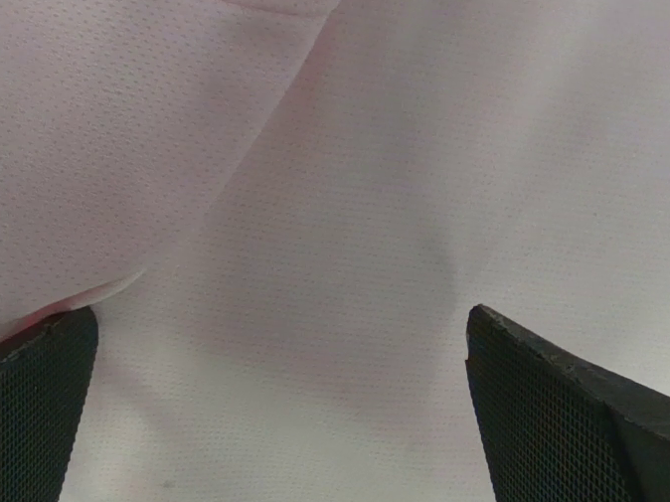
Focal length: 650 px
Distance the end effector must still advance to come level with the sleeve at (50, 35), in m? approx. 0.022 m
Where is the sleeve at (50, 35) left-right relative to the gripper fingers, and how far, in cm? 4.2 cm left
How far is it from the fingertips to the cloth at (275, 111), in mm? approx. 47 mm
